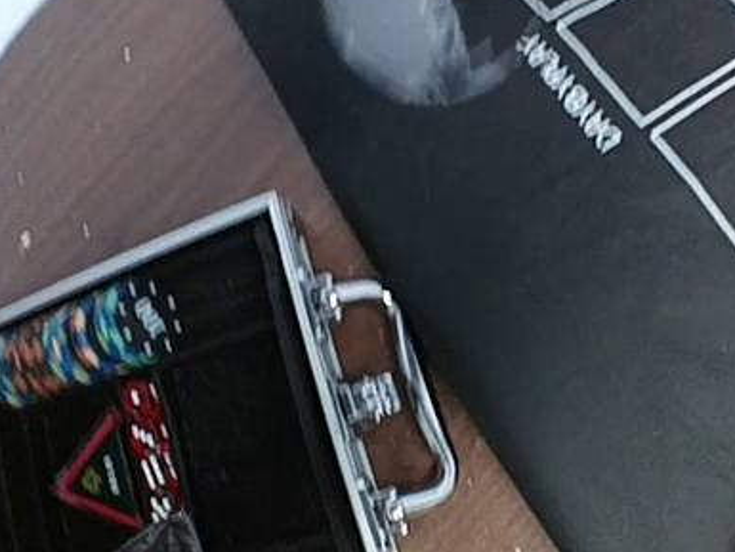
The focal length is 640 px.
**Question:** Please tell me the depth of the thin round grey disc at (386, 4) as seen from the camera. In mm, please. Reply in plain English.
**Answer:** I'd estimate 162 mm.

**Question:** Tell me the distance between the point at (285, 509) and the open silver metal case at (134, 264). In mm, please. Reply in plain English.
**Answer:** 139 mm

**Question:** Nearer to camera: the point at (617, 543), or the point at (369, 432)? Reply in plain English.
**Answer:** That would be the point at (617, 543).

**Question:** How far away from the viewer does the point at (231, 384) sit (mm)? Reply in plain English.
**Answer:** The point at (231, 384) sits about 307 mm away.

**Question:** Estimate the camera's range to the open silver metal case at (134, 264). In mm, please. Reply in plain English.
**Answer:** Roughly 312 mm from the viewpoint.

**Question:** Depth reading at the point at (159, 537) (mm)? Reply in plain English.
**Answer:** Looks like 92 mm.

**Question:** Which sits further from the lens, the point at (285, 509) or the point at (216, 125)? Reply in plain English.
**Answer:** The point at (216, 125) is further away.

